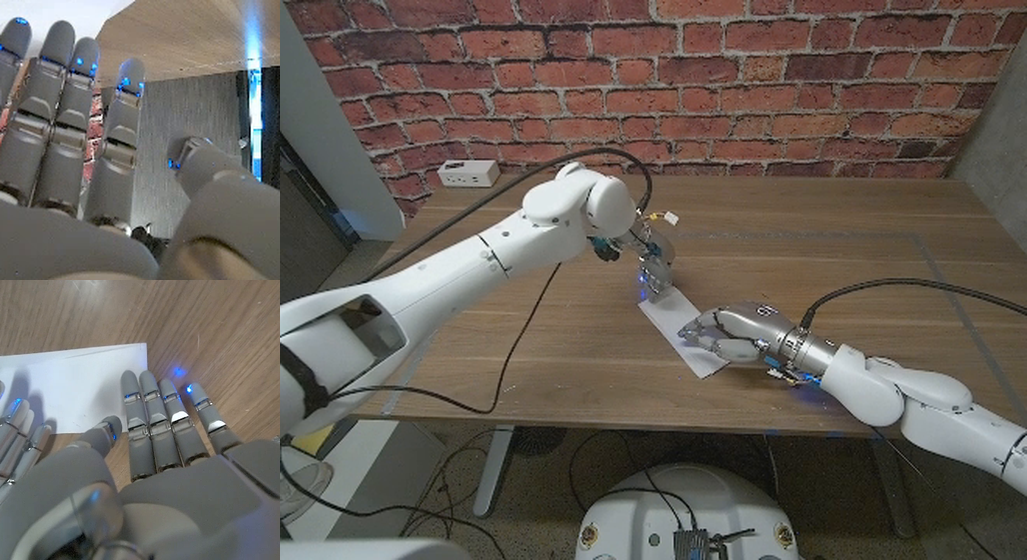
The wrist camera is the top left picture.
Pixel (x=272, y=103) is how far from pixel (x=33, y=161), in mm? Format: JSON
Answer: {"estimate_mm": 1963}
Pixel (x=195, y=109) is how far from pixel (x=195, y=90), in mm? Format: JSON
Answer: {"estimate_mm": 112}
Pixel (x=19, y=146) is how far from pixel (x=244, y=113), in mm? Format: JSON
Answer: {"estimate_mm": 2016}
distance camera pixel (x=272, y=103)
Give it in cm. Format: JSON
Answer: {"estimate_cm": 191.3}
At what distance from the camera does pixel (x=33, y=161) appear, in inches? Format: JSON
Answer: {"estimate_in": 4.3}
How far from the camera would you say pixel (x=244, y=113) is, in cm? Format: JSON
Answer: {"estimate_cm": 201.6}
